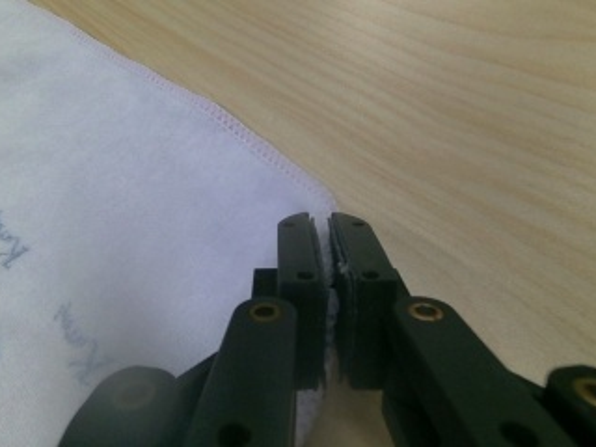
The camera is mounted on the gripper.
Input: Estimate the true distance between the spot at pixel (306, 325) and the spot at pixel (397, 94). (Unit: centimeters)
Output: 10.2 cm
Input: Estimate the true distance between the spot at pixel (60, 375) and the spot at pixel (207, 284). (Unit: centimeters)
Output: 4.1 cm
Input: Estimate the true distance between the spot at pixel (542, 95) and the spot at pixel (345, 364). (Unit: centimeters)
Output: 11.5 cm
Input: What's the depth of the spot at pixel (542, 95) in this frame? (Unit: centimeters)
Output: 13.7 cm
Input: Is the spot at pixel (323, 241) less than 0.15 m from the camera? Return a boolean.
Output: true
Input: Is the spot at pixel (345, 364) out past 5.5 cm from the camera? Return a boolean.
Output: true
